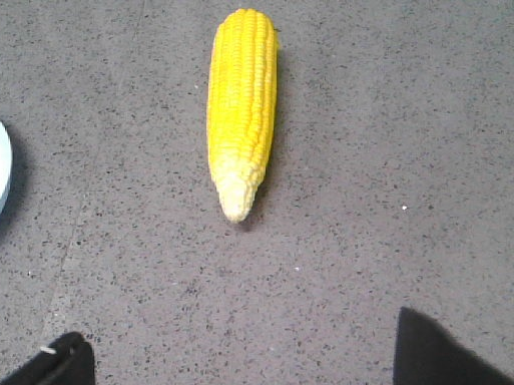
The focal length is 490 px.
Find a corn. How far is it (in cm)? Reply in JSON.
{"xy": [242, 87], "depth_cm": 33.8}
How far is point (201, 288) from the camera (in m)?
0.30
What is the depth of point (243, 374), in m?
0.27
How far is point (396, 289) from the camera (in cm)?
30.0
